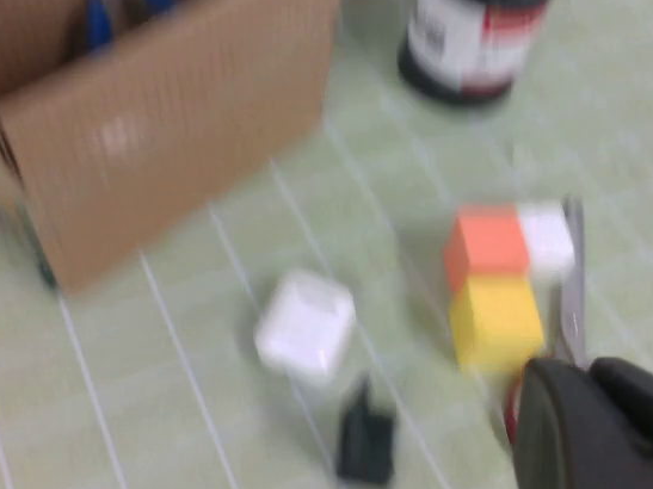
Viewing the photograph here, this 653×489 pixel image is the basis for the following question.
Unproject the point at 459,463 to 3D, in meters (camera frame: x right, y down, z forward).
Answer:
(0.068, 0.113, 0.371)

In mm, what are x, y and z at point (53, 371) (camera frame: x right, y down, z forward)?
(-142, 66, 373)

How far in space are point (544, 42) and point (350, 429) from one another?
35.2 cm

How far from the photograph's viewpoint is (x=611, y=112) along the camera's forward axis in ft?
1.724

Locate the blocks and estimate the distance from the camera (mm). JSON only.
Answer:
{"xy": [499, 280], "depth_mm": 394}

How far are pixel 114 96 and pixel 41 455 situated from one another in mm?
178

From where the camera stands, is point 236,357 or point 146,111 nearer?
point 146,111

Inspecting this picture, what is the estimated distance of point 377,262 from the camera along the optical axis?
43.4 cm

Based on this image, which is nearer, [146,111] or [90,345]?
[146,111]

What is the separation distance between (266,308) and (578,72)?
0.996 ft

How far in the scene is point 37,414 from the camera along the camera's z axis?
0.360 meters

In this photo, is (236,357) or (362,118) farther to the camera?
(362,118)

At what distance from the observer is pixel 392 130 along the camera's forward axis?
0.494m

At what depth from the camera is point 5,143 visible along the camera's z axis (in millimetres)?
290

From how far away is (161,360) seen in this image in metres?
0.383

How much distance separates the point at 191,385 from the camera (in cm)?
37.7

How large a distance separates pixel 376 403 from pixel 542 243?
5.33 inches

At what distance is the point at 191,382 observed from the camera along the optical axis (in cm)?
37.8
